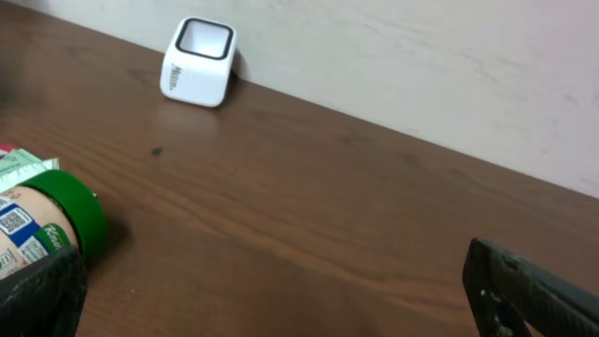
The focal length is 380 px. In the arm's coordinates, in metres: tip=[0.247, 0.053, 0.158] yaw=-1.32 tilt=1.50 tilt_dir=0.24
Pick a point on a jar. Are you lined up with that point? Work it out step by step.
Jar: at (43, 217)
Where the gripper would land if lowered vertically: below the image
Offset right in the image ≈ -0.115 m
Offset up in the image ≈ 0.104 m
Image right, in the arm's axes = (cos(yaw), sin(yaw)) = (cos(-1.32), sin(-1.32)) = (0.248, -0.969)
Image up, in the arm's axes = (-sin(yaw), cos(yaw)) = (0.969, 0.248)
Move = offset right × image right + offset up × image up = -0.115 × (0.248, -0.969) + 0.104 × (0.969, 0.248) = (0.072, 0.137) m
New position = tip + move = (0.247, 0.053) + (0.072, 0.137) = (0.319, 0.190) m
Length of the move = √(0.072² + 0.137²) = 0.155 m
Lined up (within 0.02 m)? 0.155 ≥ 0.02, so no
